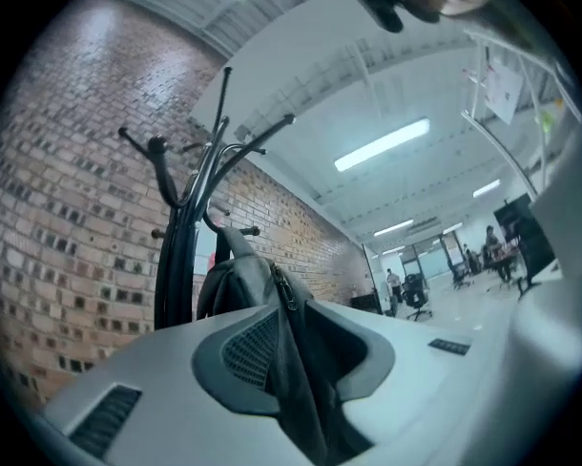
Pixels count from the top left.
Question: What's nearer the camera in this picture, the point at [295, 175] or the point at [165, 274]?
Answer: The point at [165, 274] is closest.

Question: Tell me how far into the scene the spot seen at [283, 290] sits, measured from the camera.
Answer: Approximately 0.143 m.

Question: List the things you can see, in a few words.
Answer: Coat rack, grey fabric item, brick wall, ceiling lights, office chairs, people

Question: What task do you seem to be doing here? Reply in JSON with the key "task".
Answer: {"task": "handling a dark grey garment or bag near a coat rack, possibly to hang it up or take it down"}

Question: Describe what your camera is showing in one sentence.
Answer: A dark grey fabric item, perhaps a jacket or bag, is seen in front of a black coat rack by a brick wall, with people and office chairs in the background of a bright open office.

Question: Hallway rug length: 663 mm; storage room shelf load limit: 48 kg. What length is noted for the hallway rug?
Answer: 663 mm

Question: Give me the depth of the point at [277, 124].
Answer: Around 0.218 m.

